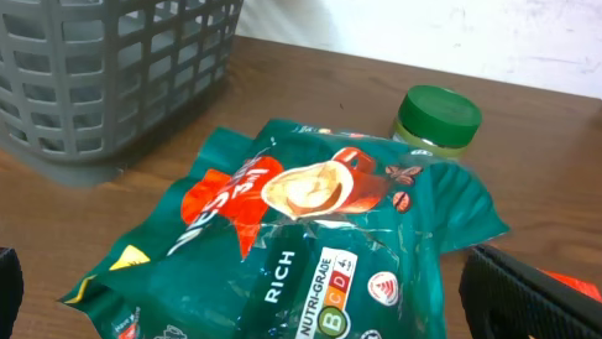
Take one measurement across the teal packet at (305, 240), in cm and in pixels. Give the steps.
Real span ≈ 24.2 cm
Endpoints: (119, 240), (487, 240)
Span in the image = 487 - 119 = 368 px
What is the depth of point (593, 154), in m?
0.49
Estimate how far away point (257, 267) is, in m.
0.18
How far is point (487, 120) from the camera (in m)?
0.52
